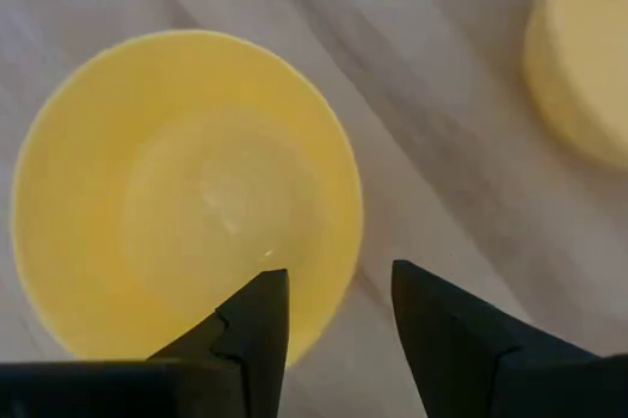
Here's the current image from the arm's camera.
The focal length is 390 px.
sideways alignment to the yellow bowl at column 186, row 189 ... left: 0.06 meters
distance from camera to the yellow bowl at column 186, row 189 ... 0.17 meters
